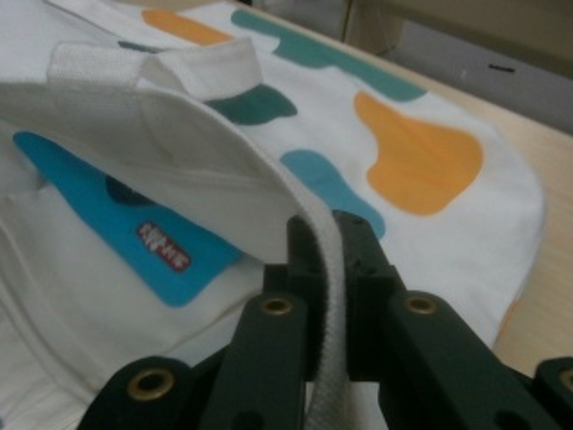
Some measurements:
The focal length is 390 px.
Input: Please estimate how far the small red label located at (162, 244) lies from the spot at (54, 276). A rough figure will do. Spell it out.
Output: six centimetres
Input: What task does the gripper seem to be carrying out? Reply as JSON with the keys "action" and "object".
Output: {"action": "gripping the edge", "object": "white fabric item with colorful blobs"}
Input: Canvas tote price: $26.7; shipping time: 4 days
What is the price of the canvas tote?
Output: $26.7
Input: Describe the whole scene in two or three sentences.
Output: A dark gripper holds the edge of a white fabric item that looks like a bag, printed with orange, green and blue blobs. A bright blue item with a small red label can be seen inside the opening. The fabric rests on a light wood-colored surface.
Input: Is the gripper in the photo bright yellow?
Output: No, it is dark.
